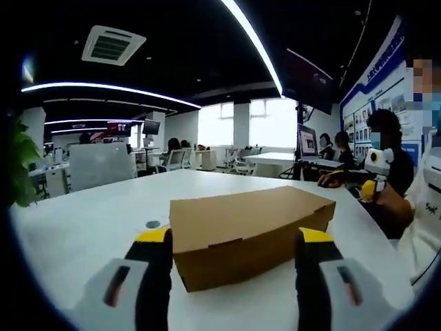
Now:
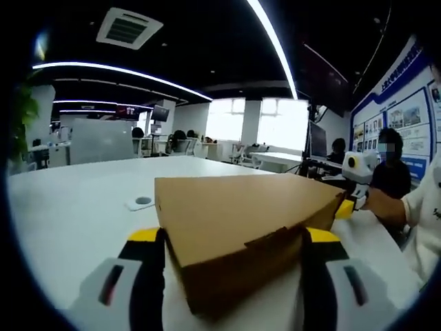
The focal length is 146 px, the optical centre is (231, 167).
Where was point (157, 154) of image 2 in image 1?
[153, 168]
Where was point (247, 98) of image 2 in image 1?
[235, 102]
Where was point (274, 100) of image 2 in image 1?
[262, 101]
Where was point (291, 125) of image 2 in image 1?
[281, 124]
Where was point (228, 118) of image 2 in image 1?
[218, 123]
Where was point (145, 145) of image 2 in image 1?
[139, 158]
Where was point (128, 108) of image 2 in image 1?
[119, 125]
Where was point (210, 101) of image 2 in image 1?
[199, 109]
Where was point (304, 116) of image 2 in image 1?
[294, 114]
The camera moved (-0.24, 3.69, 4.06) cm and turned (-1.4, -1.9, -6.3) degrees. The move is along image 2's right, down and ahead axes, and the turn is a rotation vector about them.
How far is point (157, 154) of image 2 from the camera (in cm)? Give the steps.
Same point in image 1: (153, 168)
Lens distortion: too large to triangulate
Depth by eye ≈ 270.6 cm
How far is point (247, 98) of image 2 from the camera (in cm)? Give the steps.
Same point in image 1: (235, 102)
Lens distortion: too large to triangulate
Depth by eye ≈ 480.9 cm
